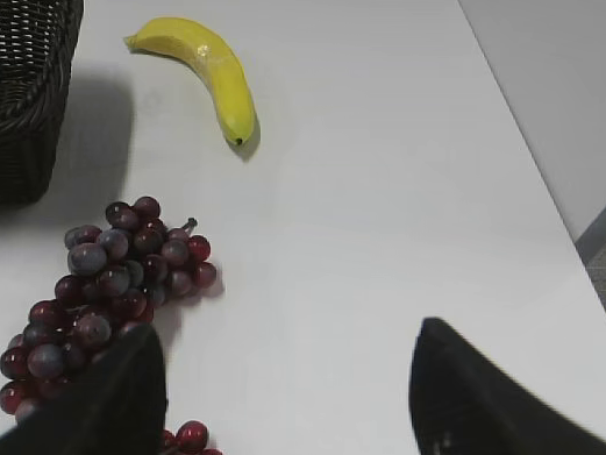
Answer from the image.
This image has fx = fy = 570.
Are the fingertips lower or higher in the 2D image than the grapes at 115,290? Lower
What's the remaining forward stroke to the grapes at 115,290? 18.1 cm
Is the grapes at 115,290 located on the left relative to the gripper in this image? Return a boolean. True
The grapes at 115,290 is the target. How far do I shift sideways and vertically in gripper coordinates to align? 9.4 cm left and 7.7 cm down
